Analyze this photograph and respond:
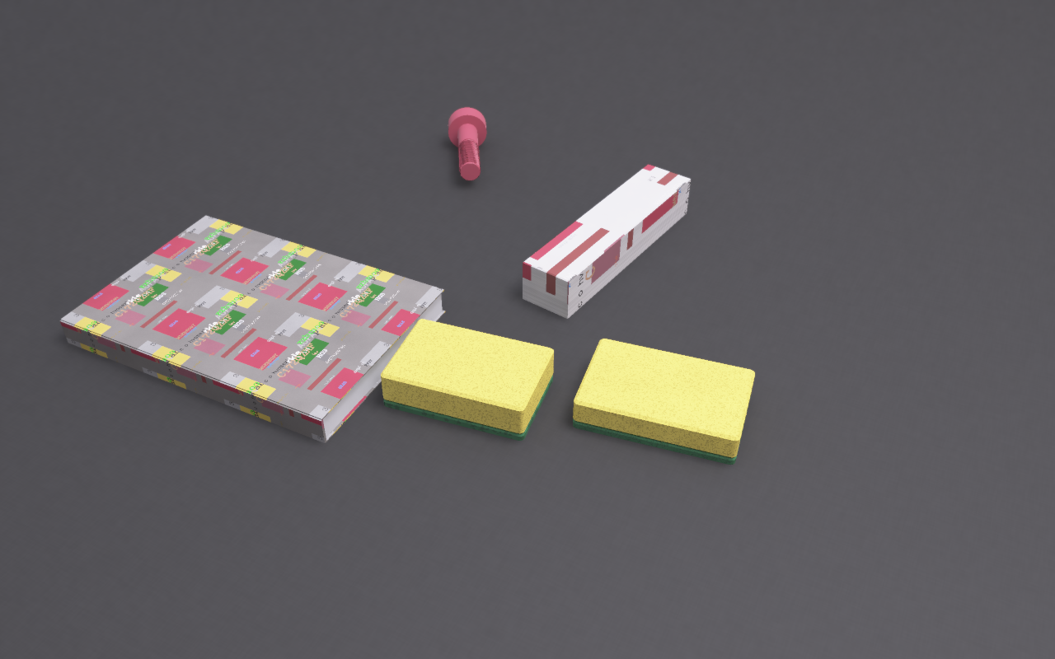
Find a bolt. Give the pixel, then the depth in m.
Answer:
(467, 139), 0.942 m

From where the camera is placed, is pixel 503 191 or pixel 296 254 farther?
pixel 503 191

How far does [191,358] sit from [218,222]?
0.180 metres

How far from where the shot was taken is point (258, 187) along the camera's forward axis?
3.037ft

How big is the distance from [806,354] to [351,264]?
0.364 m

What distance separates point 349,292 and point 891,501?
0.419 meters

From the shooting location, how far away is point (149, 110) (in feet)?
3.436

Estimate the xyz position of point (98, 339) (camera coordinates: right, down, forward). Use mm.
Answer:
(-317, 8, 723)

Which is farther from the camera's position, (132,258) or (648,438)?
(132,258)

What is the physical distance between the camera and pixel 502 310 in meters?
0.780

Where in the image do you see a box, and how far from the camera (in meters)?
[604, 240], 0.792 meters

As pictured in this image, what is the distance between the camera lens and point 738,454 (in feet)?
2.164

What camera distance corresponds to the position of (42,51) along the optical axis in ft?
3.823

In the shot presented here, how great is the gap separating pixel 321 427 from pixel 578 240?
263mm

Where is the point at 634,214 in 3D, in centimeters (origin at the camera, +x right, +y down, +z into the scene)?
(9.0, -9.7, 82.3)

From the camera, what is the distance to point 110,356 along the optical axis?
729 millimetres

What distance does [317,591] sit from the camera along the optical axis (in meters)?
0.572

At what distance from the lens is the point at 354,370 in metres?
0.690

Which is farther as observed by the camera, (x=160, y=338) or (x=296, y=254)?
(x=296, y=254)
